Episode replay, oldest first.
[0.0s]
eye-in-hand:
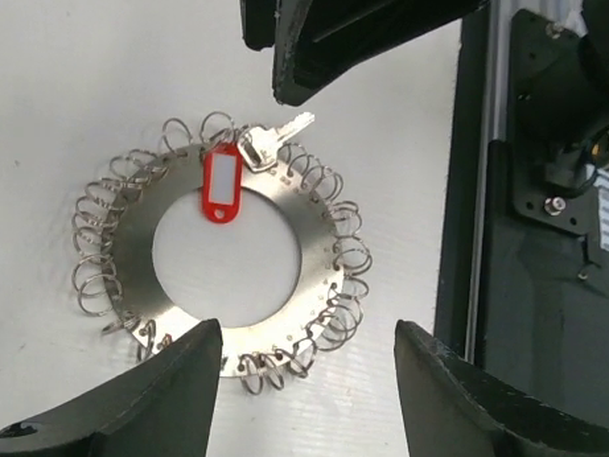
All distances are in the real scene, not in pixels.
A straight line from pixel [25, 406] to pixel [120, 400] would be 0.19 m long.
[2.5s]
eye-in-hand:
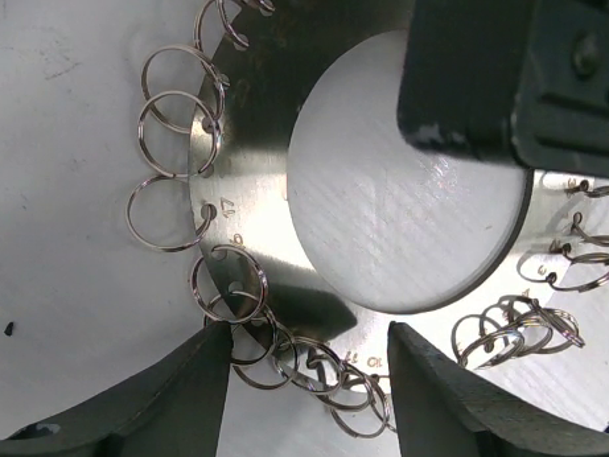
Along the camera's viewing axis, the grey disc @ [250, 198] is 0.15 m out.
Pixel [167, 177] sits 0.14 m from the camera.
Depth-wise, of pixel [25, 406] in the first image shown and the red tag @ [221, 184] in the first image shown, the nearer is pixel [25, 406] in the first image shown.
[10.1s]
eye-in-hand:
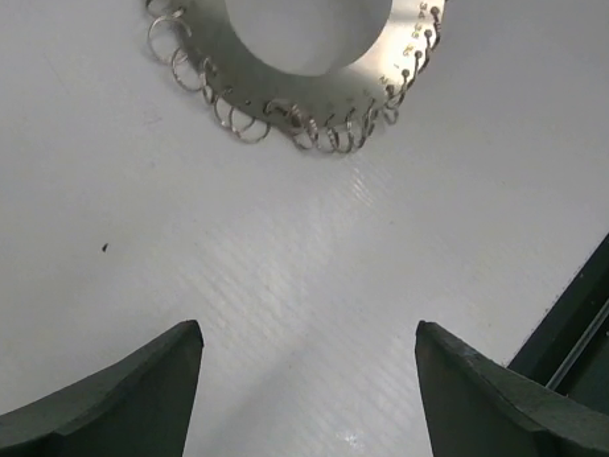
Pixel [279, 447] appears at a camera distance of 0.24 m.
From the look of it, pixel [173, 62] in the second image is 0.14 m from the camera.
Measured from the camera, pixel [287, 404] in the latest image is 0.25 m away.
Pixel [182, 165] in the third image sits 0.26 m from the camera.
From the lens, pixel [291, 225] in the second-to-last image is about 0.15 m away.
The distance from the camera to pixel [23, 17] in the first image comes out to 0.31 m.
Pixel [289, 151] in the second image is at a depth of 0.15 m.
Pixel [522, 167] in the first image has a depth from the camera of 0.39 m.
